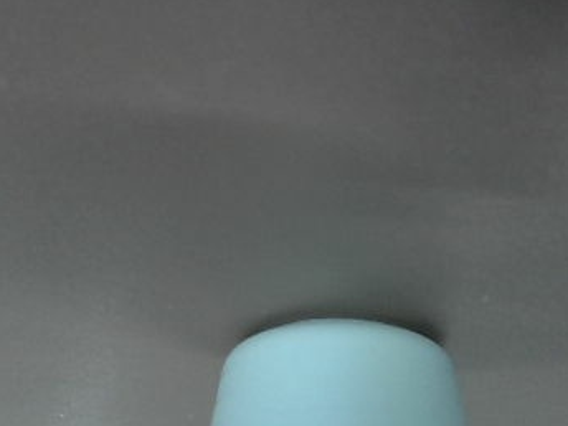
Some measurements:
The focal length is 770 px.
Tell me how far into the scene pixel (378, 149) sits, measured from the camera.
Roughly 0.117 m

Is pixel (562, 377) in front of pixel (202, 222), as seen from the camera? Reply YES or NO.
NO

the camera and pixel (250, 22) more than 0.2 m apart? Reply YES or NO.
NO

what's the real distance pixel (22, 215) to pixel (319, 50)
Roughly 0.068 m

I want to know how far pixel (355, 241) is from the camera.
Roughly 0.144 m

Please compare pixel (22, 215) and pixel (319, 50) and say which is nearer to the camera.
Pixel (319, 50)

